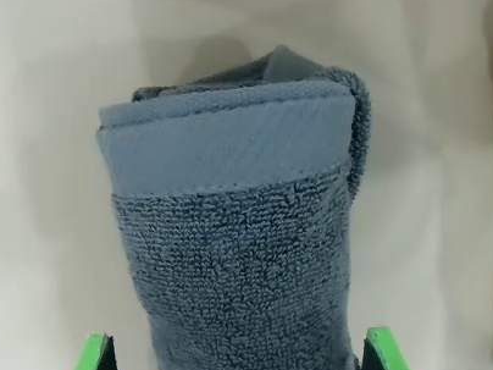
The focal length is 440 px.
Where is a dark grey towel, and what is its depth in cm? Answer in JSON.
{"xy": [241, 261], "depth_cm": 12.7}
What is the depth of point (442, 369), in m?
0.238
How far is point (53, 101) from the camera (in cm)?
18.2
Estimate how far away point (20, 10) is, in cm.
16.9
